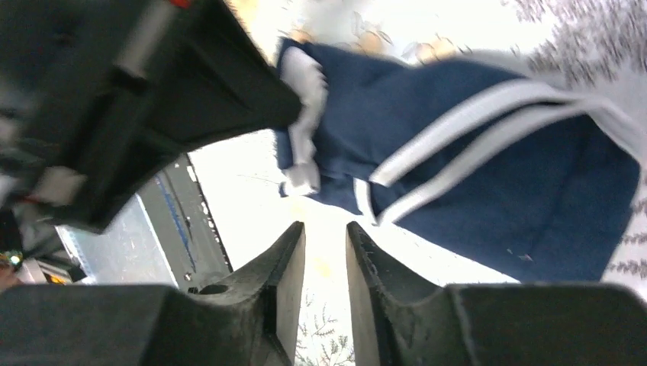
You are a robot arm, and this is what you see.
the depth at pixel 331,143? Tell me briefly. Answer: I'd estimate 18.4 cm.
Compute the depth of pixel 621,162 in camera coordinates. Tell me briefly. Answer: 12.6 cm, roughly.
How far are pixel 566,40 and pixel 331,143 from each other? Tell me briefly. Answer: Close to 11.1 cm.
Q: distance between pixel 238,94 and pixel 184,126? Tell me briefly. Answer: Just about 3.0 cm.
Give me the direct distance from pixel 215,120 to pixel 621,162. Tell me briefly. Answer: 16.6 cm or so.
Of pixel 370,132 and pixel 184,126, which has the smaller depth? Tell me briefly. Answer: Pixel 184,126 is the nearer one.
